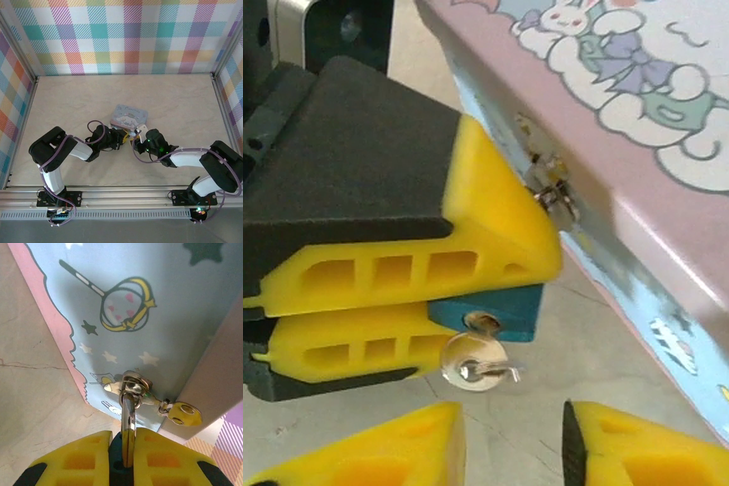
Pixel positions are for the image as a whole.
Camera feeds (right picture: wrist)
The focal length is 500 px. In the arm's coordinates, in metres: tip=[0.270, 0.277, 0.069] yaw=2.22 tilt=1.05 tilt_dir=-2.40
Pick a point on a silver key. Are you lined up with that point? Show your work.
Silver key: at (471, 364)
Going straight down, the gripper lands at: (550, 475)
Offset right in the picture: about -0.013 m
Offset up in the picture: about 0.020 m
Picture right, in the arm's axes = (cos(yaw), sin(yaw)) = (cos(2.22), sin(2.22)) = (-0.605, 0.797)
Picture up, in the arm's axes = (-sin(yaw), cos(yaw)) = (-0.797, -0.605)
Move = offset right * picture right + offset up * picture up = -0.013 * (-0.605, 0.797) + 0.020 * (-0.797, -0.605) = (-0.008, -0.022) m
Goal = tip + move = (0.270, 0.277) + (-0.008, -0.022) = (0.262, 0.255) m
Distance to move = sqrt((-0.008)^2 + (-0.022)^2) = 0.023 m
Lined up (within 0.02 m)? 0.023 >= 0.02, so no
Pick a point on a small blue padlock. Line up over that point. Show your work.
Small blue padlock: at (512, 308)
Going straight down, the gripper lands at: (550, 475)
Offset right in the picture: about 0.000 m
Offset up in the picture: about 0.025 m
Picture right, in the arm's axes = (cos(yaw), sin(yaw)) = (cos(2.22), sin(2.22)) = (-0.605, 0.797)
Picture up, in the arm's axes = (-sin(yaw), cos(yaw)) = (-0.797, -0.605)
Move = offset right * picture right + offset up * picture up = 0.000 * (-0.605, 0.797) + 0.025 * (-0.797, -0.605) = (-0.020, -0.015) m
Goal = tip + move = (0.270, 0.277) + (-0.020, -0.015) = (0.250, 0.262) m
Distance to move = sqrt((-0.020)^2 + (-0.015)^2) = 0.025 m
Lined up before moving (within 0.02 m)? 0.025 >= 0.02, so no
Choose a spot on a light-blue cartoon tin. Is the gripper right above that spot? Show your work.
Light-blue cartoon tin: at (715, 127)
Going straight down, the gripper lands at: (550, 475)
Offset right in the picture: about 0.045 m
Offset up in the picture: about 0.051 m
Picture right, in the arm's axes = (cos(yaw), sin(yaw)) = (cos(2.22), sin(2.22)) = (-0.605, 0.797)
Picture up, in the arm's axes = (-sin(yaw), cos(yaw)) = (-0.797, -0.605)
Move = offset right * picture right + offset up * picture up = 0.045 * (-0.605, 0.797) + 0.051 * (-0.797, -0.605) = (-0.068, 0.005) m
Goal = tip + move = (0.270, 0.277) + (-0.068, 0.005) = (0.202, 0.282) m
Distance to move = sqrt((-0.068)^2 + 0.005^2) = 0.068 m
Lined up (within 0.02 m)? 0.068 >= 0.02, so no
